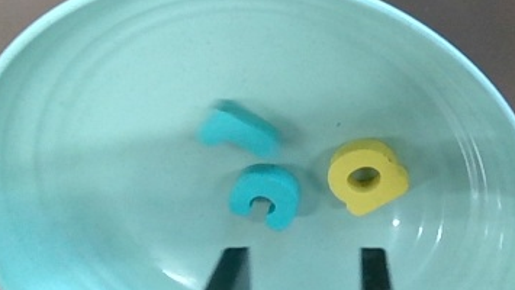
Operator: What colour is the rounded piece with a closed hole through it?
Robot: Yellow
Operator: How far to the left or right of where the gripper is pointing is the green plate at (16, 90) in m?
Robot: Left by 0.092 metres
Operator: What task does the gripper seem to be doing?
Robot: Picking up small foam-like pieces
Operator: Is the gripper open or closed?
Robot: Open
